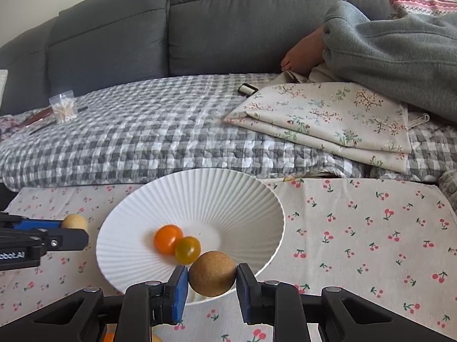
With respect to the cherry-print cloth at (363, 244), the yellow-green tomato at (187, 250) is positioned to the left in the frame.
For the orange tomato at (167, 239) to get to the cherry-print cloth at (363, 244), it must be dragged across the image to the right.
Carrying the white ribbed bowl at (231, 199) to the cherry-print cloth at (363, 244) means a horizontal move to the right in the frame.
